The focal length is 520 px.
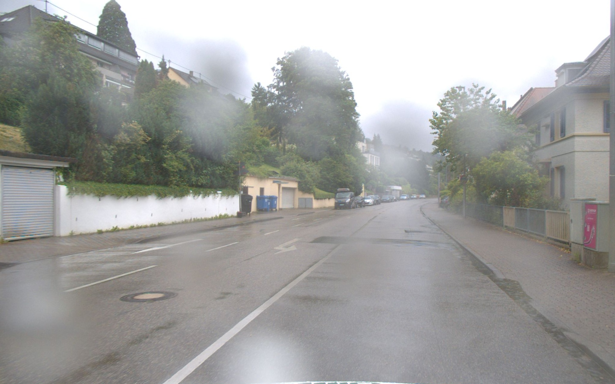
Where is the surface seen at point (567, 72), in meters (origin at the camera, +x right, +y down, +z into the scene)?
(14.79, -6.48, 29.58)

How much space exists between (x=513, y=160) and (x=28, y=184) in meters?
19.9

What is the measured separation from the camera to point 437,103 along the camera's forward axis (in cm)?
2948

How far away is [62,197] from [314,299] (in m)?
13.2

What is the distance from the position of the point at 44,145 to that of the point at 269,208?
30.1 m

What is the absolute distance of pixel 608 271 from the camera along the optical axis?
1015 centimetres

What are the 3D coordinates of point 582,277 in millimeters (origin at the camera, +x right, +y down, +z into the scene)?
(5053, 1499, 9578)

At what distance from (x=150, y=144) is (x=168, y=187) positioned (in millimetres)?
2253

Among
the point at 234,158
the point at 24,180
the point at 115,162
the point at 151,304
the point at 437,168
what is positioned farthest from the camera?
the point at 234,158

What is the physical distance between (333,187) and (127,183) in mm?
51500

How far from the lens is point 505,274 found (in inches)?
405

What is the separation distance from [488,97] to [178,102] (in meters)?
19.9

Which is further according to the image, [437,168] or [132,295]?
[437,168]

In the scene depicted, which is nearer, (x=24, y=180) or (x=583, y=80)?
(x=24, y=180)

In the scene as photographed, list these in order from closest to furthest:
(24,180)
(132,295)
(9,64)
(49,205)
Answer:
(132,295), (24,180), (49,205), (9,64)

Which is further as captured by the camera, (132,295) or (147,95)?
(147,95)

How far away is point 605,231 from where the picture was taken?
1063 centimetres

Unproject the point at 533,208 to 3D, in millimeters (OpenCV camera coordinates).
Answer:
(8744, 600, 20163)

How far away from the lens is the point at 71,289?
59.2 ft

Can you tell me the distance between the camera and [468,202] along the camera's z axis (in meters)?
35.8

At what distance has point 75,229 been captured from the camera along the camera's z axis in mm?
18333

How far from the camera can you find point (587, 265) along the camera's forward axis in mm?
10950

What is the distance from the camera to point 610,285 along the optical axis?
8.73 meters
